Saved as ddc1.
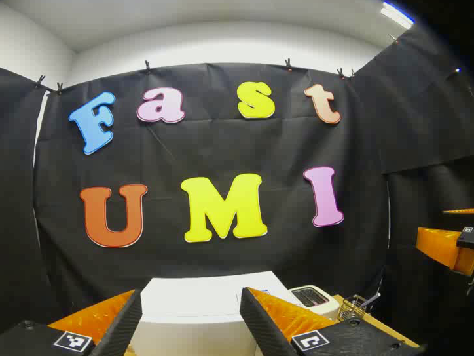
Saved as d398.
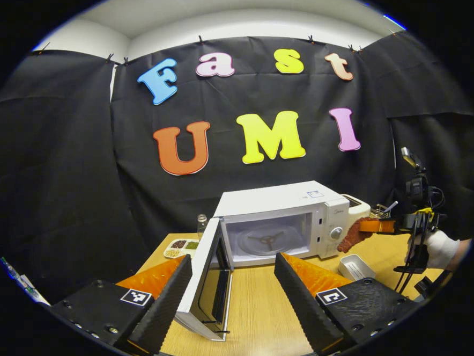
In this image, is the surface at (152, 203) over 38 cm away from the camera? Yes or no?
Yes.

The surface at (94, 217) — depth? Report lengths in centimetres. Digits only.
62.2

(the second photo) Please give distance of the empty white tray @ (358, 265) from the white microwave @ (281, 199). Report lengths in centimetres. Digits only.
36.9

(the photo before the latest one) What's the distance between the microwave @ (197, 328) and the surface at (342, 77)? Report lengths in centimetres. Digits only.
147.5

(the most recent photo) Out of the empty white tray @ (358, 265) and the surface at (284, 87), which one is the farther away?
surface at (284, 87)

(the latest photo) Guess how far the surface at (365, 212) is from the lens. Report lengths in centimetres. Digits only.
48.7

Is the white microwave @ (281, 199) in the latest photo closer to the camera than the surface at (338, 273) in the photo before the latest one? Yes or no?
Yes.

